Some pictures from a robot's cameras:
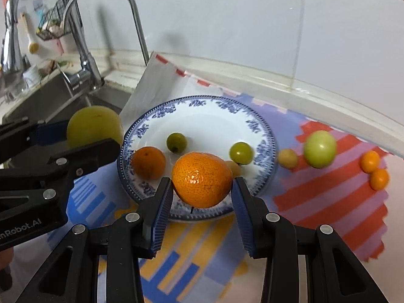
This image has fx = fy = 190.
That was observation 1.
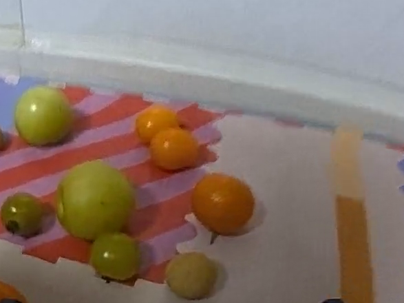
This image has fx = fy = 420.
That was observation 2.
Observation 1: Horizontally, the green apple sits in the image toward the right.
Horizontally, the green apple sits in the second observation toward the left.
